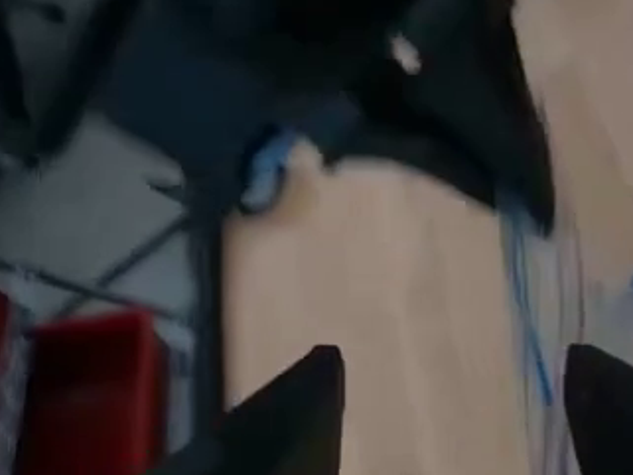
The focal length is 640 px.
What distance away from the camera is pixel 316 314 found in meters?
0.47

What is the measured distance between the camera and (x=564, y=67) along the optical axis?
390 mm

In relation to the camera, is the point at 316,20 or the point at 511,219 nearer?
the point at 316,20

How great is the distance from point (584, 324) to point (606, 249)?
4.3 cm

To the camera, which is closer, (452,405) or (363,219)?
(452,405)

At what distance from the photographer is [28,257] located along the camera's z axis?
286.3 cm

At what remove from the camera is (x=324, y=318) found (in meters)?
0.46

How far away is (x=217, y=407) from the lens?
1.651ft

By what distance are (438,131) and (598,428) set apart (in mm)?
113

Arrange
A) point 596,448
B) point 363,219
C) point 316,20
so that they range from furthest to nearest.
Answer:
point 363,219
point 316,20
point 596,448

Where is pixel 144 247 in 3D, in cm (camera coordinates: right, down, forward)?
(-55.3, 3.5, 219.4)

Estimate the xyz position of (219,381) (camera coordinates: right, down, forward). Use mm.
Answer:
(-75, 114, 516)

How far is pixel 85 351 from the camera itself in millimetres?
1406

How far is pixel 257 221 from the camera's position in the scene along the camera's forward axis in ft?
1.87

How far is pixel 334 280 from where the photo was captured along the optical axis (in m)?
0.47

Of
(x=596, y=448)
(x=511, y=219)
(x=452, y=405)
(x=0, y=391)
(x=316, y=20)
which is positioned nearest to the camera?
(x=596, y=448)

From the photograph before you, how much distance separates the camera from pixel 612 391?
8.2cm

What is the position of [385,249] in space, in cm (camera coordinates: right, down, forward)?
(4.9, 0.8, 44.6)

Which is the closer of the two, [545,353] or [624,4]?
[545,353]

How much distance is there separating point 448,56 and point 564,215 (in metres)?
0.22

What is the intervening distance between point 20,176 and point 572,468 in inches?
132.52

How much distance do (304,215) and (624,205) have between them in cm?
26.3
